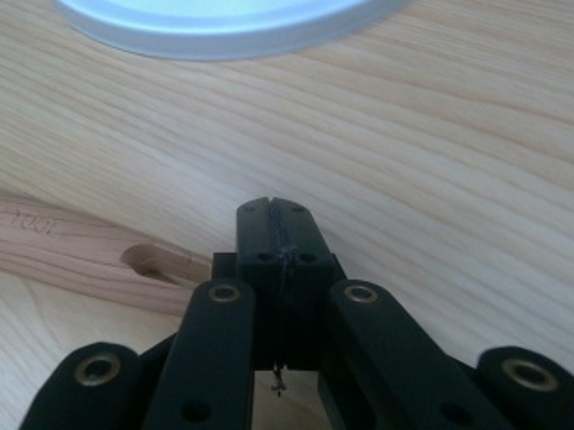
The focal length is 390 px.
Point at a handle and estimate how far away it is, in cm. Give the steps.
Pixel: (51, 244)
Edges: (14, 273), (35, 201)
Size in the image = √((35 − 14)² + (273 − 201)²) = 75 px
Physical size ≈ 2.3 cm
Depth = focal length × physical size ÷ size in the image = 390 × 2.3 ÷ 75 = 12.0 cm
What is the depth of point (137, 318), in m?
0.109
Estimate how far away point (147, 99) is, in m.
0.147
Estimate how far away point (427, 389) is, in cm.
5.0
